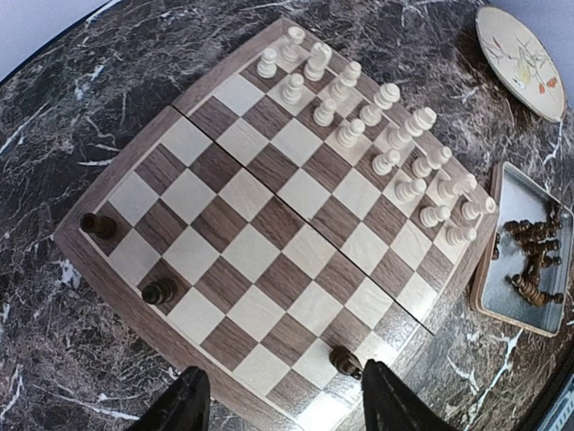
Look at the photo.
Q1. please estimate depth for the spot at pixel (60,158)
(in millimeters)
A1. Approx. 231mm.

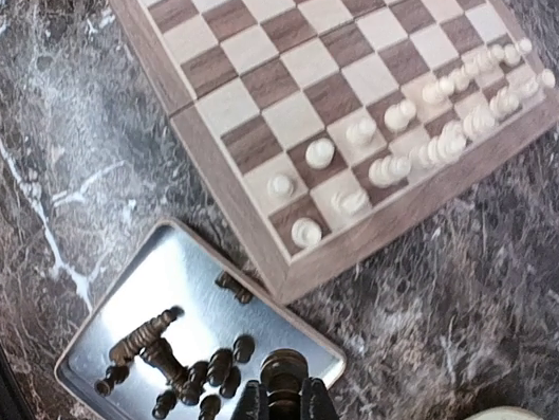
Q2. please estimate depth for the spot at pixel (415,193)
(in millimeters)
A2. Approx. 230mm.

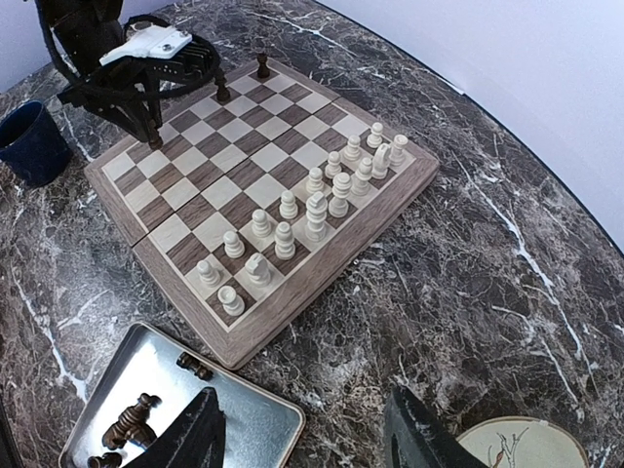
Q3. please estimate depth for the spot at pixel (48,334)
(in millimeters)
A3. Approx. 260mm.

